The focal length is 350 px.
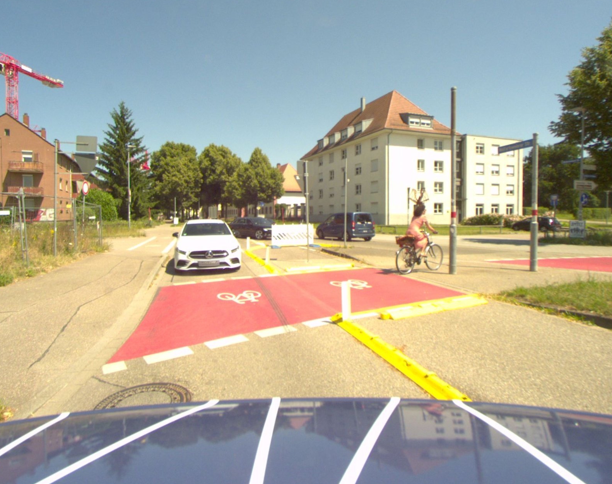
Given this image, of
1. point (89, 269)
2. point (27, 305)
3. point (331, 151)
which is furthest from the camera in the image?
point (331, 151)

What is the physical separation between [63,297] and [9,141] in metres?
42.6

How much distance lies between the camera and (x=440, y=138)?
46.2 meters

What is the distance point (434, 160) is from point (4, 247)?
4516cm

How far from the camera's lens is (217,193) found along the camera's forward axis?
75100 millimetres

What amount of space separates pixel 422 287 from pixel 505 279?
2.54m

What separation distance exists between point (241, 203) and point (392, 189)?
2617cm

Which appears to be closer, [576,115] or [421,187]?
[576,115]

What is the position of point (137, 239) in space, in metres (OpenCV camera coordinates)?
(-12.54, -0.21, 24.93)

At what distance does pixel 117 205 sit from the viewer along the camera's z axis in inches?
1840

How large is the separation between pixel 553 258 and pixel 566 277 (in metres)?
5.64

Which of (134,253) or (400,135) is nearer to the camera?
(134,253)

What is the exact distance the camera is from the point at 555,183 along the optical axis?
74.9 m

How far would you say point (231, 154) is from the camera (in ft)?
222

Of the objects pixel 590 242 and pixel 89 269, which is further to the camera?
pixel 590 242

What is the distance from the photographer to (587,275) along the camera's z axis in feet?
32.8

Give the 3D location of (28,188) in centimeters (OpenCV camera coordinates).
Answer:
(-3103, -590, 3627)

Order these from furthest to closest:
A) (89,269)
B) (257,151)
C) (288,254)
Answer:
1. (257,151)
2. (288,254)
3. (89,269)

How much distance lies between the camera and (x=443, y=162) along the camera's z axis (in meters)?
46.8

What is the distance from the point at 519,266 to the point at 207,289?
9.60 meters

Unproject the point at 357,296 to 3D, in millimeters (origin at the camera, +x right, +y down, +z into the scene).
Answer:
(975, 1065, 7218)

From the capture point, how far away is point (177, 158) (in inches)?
2797

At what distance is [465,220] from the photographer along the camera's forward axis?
4470 centimetres
